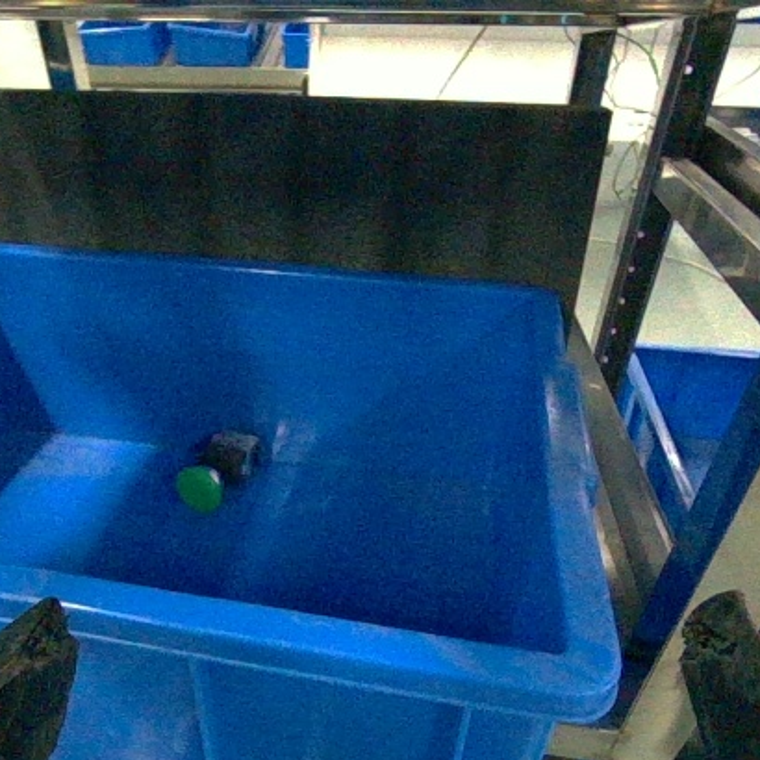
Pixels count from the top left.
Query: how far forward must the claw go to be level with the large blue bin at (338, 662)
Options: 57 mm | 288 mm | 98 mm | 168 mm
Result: 98 mm
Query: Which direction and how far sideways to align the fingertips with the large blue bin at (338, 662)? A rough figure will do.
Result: left by 1 mm
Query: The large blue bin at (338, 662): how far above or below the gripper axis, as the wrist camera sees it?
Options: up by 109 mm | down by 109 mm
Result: down by 109 mm
